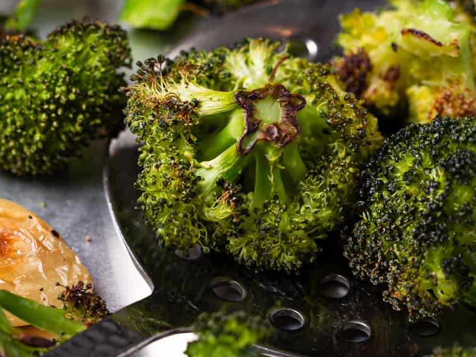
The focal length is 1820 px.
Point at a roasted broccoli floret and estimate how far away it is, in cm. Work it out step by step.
Location: (246, 153)
Opposite edges: (127, 113), (355, 186)
Apparent size = sqrt((355 - 127)**2 + (186 - 113)**2) = 239 px
Real size ~ 4.9 cm
Depth = focal length * real size / apparent size = 1820 * 4.9 / 239 = 37.3 cm
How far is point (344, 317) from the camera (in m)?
0.374
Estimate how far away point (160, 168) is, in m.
0.372
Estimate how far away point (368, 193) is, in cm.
37.2
